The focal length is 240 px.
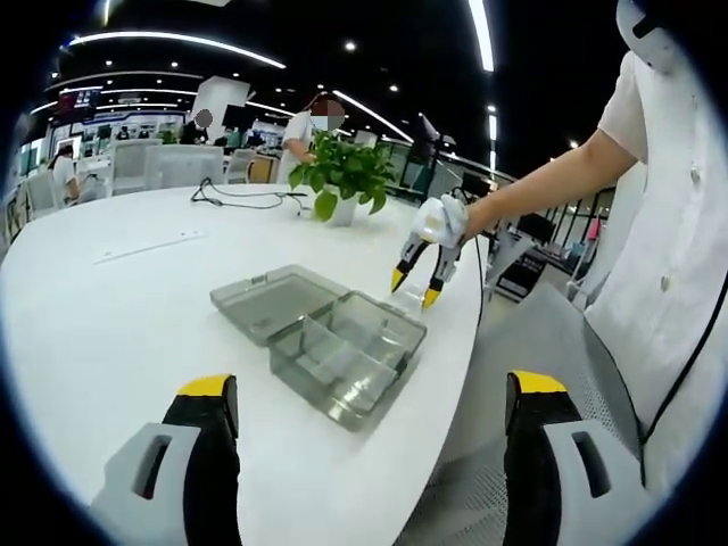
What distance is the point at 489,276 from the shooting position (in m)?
1.39

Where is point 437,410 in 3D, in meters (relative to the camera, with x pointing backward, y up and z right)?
(-0.233, -0.157, 0.077)

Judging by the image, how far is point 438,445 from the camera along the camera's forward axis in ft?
0.62

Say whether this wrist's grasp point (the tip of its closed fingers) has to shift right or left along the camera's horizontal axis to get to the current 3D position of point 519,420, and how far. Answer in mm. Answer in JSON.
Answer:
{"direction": "right", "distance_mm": 56}

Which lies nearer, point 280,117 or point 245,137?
point 245,137

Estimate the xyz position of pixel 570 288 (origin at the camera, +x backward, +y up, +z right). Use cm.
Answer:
(-172.7, -15.7, 195.3)

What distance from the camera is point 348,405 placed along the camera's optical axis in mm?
173

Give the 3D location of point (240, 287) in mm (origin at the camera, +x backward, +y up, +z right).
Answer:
(-289, -20, -173)

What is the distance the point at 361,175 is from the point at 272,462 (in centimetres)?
70.3

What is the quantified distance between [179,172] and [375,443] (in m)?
1.23

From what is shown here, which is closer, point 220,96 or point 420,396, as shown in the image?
point 420,396

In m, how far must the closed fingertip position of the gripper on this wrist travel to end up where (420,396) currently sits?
0.17

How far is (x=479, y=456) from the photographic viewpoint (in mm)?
172

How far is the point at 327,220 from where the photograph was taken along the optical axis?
28.44 inches

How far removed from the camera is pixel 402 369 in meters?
0.23

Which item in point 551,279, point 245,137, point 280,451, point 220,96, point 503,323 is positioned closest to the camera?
point 280,451

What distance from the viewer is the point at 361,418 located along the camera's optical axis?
20.4cm

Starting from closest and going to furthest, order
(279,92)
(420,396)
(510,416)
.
(510,416)
(420,396)
(279,92)

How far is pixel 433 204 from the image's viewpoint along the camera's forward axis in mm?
340

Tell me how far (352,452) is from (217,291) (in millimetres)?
240

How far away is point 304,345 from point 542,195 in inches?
17.19

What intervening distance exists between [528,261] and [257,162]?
190.67 inches

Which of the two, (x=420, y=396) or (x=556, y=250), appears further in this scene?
(x=556, y=250)

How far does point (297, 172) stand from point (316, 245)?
0.868 feet

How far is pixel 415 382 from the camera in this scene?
26.7 cm

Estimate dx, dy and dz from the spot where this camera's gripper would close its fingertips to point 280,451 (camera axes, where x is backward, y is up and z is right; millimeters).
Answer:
(-33, -91, -78)

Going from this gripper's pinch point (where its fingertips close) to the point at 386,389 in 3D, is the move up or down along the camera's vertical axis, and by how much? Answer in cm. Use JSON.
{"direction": "down", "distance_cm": 4.8}
